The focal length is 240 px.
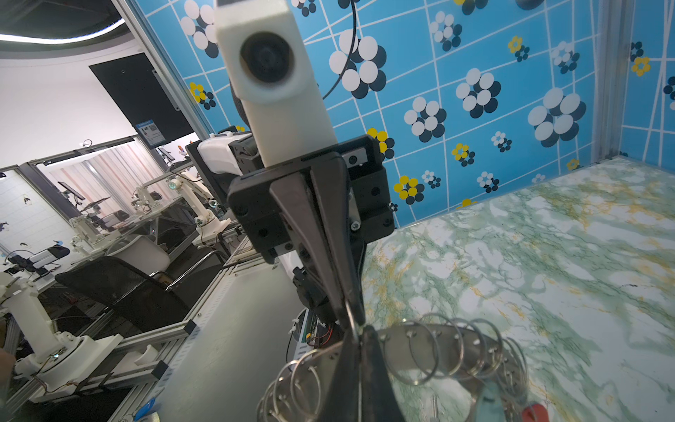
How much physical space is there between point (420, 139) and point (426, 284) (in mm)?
373

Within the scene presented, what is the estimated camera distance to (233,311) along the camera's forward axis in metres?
0.68

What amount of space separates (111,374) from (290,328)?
533 mm

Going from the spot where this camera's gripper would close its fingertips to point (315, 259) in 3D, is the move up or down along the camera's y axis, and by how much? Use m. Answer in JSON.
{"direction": "up", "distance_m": 0.027}

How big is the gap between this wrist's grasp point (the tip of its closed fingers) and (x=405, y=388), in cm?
34.9

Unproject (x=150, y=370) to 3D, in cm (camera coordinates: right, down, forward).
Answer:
(-50.5, 38.1, 57.8)

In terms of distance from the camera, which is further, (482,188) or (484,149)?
(482,188)

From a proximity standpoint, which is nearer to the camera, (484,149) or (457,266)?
(457,266)

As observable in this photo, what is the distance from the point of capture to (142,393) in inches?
22.08

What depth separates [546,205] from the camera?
0.56m

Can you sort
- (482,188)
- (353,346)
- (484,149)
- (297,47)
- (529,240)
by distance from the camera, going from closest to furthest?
1. (353,346)
2. (297,47)
3. (529,240)
4. (484,149)
5. (482,188)

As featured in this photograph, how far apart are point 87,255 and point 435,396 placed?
10.328 feet

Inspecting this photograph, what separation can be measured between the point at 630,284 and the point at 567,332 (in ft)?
0.42

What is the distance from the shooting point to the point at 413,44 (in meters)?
0.58

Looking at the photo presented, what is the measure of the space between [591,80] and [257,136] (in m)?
0.83

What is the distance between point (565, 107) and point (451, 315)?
1.974 feet

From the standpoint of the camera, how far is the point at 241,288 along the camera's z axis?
29.98 inches

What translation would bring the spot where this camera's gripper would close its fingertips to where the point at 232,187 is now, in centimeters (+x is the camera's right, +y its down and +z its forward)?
(-7.3, -6.0, 4.7)

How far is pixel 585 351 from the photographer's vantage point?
0.31 m

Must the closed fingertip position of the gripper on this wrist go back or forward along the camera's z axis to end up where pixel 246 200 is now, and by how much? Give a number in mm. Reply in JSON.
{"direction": "forward", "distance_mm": 44}

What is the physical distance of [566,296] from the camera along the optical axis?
14.86 inches

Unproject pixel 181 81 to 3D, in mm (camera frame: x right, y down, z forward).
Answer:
(-465, -305, 625)

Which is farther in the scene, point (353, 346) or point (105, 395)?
point (105, 395)

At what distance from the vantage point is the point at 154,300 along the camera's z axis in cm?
143.3

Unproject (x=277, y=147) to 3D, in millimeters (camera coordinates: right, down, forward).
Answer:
(-50, -34, 149)

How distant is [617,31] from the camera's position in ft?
1.73

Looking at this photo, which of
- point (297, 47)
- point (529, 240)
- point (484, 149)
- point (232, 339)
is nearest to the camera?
point (297, 47)
